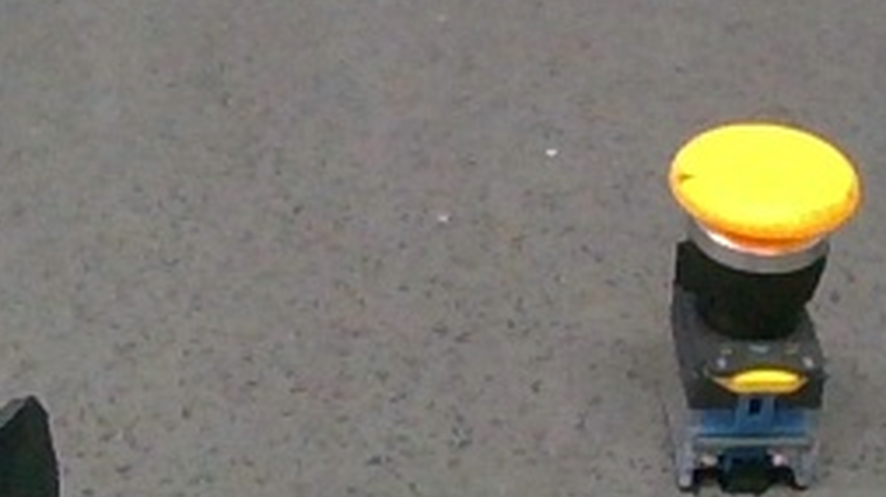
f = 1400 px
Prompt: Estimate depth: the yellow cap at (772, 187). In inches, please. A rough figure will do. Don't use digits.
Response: Eleven inches.

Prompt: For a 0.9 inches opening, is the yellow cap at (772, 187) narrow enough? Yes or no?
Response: No.

